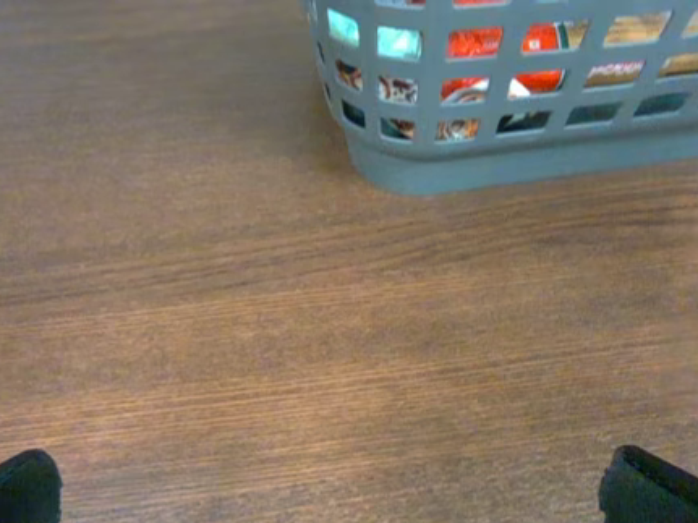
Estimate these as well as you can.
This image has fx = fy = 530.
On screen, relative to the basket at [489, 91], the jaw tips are lower.
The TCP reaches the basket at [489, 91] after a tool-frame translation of 6 cm right, 5 cm up and 18 cm forward.
